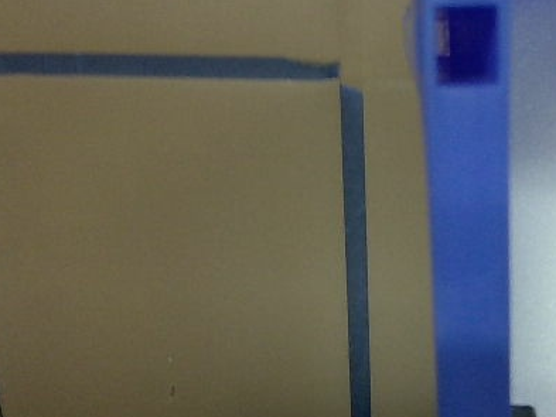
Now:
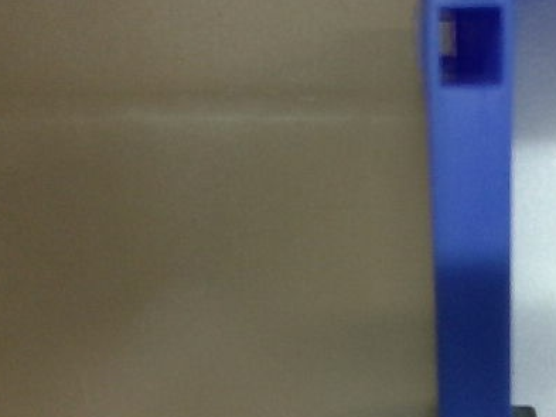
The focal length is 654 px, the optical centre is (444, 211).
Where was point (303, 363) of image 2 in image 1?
out of view
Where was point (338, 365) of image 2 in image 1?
out of view
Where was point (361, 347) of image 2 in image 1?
out of view
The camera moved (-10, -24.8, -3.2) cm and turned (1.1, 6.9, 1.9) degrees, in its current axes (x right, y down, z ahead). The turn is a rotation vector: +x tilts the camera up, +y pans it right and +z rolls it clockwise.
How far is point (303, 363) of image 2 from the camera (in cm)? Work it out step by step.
Same point in image 1: out of view, so can't triangulate
Estimated depth ≈ 26.1 cm
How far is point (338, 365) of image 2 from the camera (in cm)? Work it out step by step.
Same point in image 1: out of view, so can't triangulate
Estimated depth ≈ 26.1 cm
